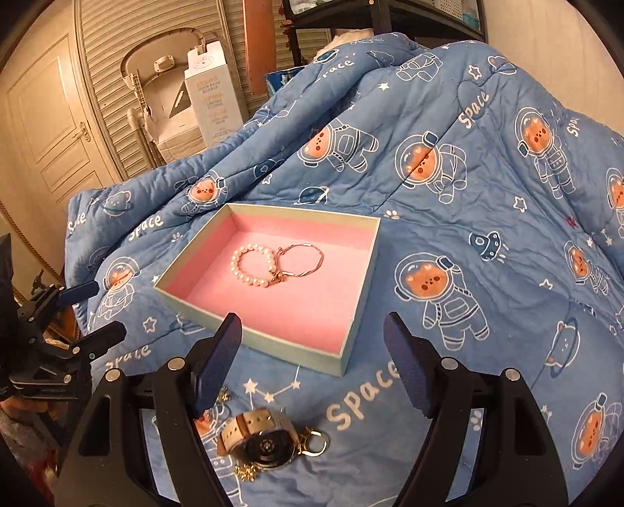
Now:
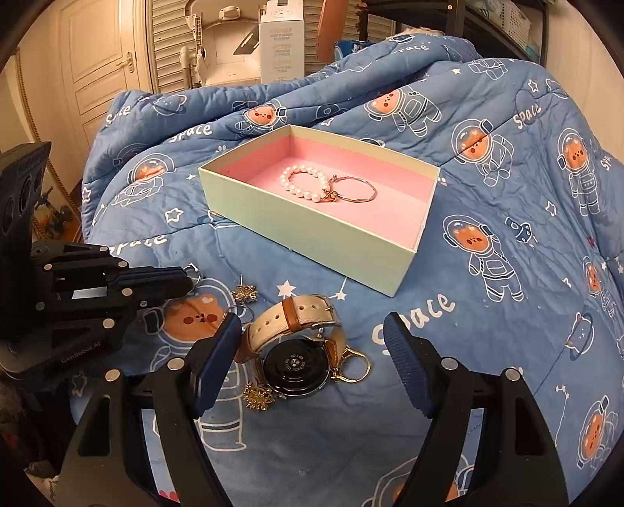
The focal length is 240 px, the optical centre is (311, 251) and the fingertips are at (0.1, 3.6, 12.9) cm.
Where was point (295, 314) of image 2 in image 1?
[246, 427]
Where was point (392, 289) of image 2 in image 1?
[341, 370]
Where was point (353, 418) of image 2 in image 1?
[318, 481]
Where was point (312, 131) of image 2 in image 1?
[249, 207]
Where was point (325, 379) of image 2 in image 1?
[292, 455]
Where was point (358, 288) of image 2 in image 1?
[310, 374]
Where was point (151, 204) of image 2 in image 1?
[129, 315]
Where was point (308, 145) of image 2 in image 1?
[250, 220]
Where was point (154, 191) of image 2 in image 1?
[129, 300]
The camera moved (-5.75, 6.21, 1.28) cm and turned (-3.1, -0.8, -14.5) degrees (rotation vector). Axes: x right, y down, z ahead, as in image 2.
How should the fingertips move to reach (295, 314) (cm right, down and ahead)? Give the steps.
In image 1: (246, 427)
Lens distortion: too large to triangulate
Estimated depth ≈ 10.4 cm
Right of the camera = (x − centre x) × depth ÷ focal length = (295 − 311) × 10.4 ÷ 240 = -0.7 cm
Down from the camera = (y − centre y) × depth ÷ focal length = (314 − 251) × 10.4 ÷ 240 = 2.7 cm
From the fingertips = (right, down, depth) − fingertips = (-0.7, 2.7, 10.4) − (0.1, 3.6, 12.9) = (-0.8, -0.9, -2.5) cm
If I closed now, would that point be between the fingertips? maybe
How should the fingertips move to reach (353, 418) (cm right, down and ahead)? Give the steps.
In image 1: (318, 481)
Lens distortion: too large to triangulate
Estimated depth ≈ 11.0 cm
Right of the camera ≈ 2.4 cm
Down from the camera ≈ 9.4 cm
From the fingertips = (right, down, depth) − fingertips = (2.4, 9.4, 11.0) − (0.1, 3.6, 12.9) = (2.3, 5.8, -1.9) cm
If I closed now, would that point be between the fingertips? no
